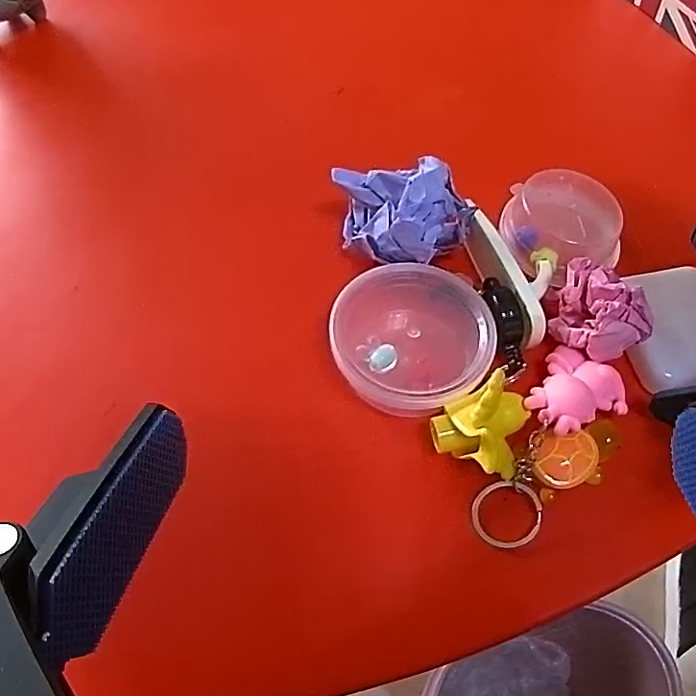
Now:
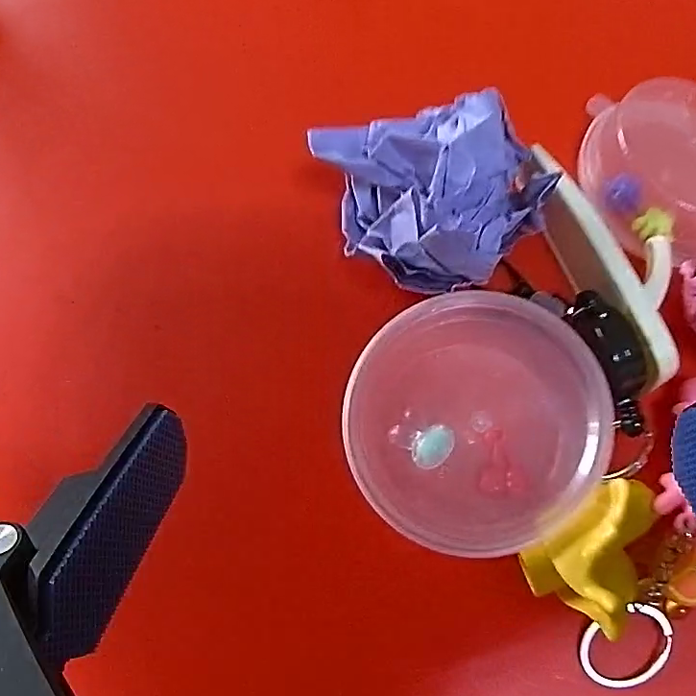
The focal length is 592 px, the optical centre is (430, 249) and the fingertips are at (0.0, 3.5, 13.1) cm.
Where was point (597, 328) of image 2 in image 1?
[493, 296]
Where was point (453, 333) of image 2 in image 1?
[400, 285]
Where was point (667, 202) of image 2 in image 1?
[553, 244]
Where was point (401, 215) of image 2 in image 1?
[380, 218]
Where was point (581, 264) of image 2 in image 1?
[488, 265]
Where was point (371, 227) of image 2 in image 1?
[361, 230]
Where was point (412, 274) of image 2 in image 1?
[384, 255]
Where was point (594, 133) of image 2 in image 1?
[511, 203]
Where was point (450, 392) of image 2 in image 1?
[394, 318]
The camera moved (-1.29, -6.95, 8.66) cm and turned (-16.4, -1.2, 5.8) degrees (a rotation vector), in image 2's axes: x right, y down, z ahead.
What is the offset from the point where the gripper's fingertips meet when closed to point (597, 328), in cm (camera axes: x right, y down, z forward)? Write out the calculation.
In image 1: (493, 296)
Lens distortion: small
Without the rotation = (493, 296) rotated by (16.4, 1.2, -5.8) degrees = (503, 117)
Shift in y = 117 - 328 = -211 px
Pixels from centre = 117 - 249 = -132 px
Depth = (focal length * move down - pixels from centre * move ahead) / shift = (592 * (-6.95) - (-132) * 8.66) / (-211) = (-4114.4 - (-1143.12)) / (-211) = -2971.28 / (-211) = 14.1 cm
Right of the camera ≈ 4.1 cm
Down from the camera ≈ 2.0 cm
From the fingertips = (right, down, depth) - fingertips = (4.1, 2.0, 14.1) - (0.0, 3.5, 13.1) = (4.1, -1.5, 1.0) cm
Between the fingers? maybe
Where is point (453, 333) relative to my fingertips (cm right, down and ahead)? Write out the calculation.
In image 1: (400, 285)
Lens distortion: small
Without the rotation = (400, 285) rotated by (16.4, 1.2, -5.8) degrees = (407, 116)
Shift in y = 116 - 333 = -217 px
Pixels from centre = 116 - 249 = -133 px
Depth = (focal length * move down - pixels from centre * move ahead) / shift = (592 * (-6.95) - (-133) * 8.66) / (-217) = (-4114.4 - (-1151.78)) / (-217) = -2962.62 / (-217) = 13.7 cm
Right of the camera = (x - centre x) * depth / focal length = (453 - 430) * 13.7 / 592 = 0.5 cm
Down from the camera = (y - centre y) * depth / focal length = (333 - 249) * 13.7 / 592 = 1.9 cm
From the fingertips = (right, down, depth) - fingertips = (0.5, 1.9, 13.7) - (0.0, 3.5, 13.1) = (0.5, -1.6, 0.6) cm
Between the fingers? maybe
